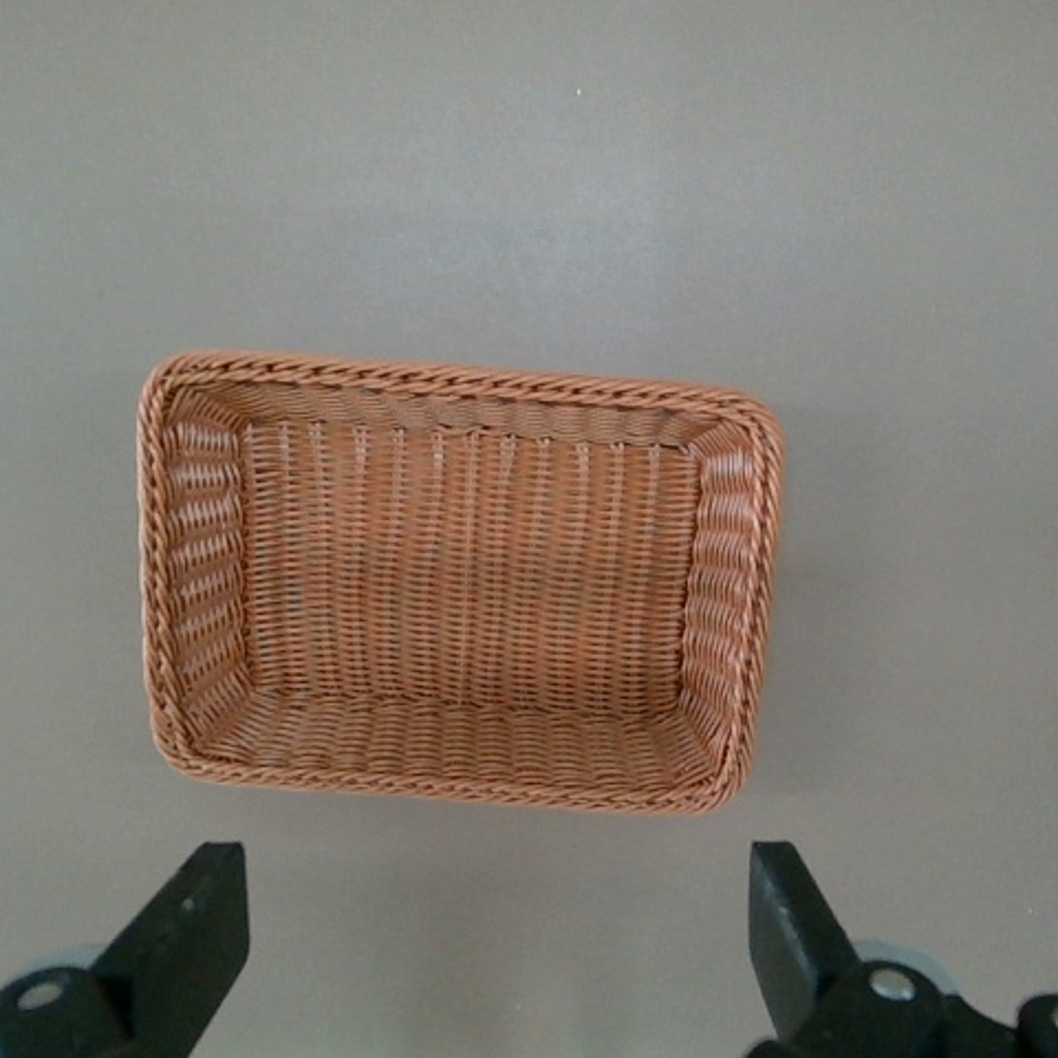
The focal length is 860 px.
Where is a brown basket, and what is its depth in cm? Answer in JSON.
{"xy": [437, 583], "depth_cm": 52.1}
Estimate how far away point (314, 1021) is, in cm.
58.1
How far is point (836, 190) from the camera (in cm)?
48.3
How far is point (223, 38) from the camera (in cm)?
46.8
